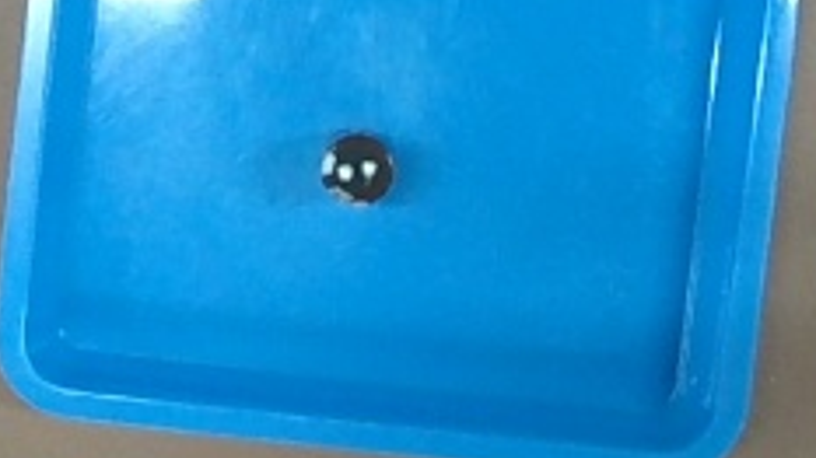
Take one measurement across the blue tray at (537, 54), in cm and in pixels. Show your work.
Physical span ≈ 33.2 cm
Edge pixels: (19, 107), (771, 194)
Apparent span = √((771 − 19)² + (194 − 107)²) = 757 px
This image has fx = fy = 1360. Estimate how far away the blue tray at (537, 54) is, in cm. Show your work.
Depth = focal length × physical span ÷ apparent span = 1360 × 33.2 ÷ 757 = 59.6 cm
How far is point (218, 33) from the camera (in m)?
0.62
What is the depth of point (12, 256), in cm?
59.0
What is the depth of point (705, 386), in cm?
60.5
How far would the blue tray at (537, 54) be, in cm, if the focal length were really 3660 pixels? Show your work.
Depth = focal length × physical span ÷ apparent span = 3660 × 33.2 ÷ 757 = 160.5 cm
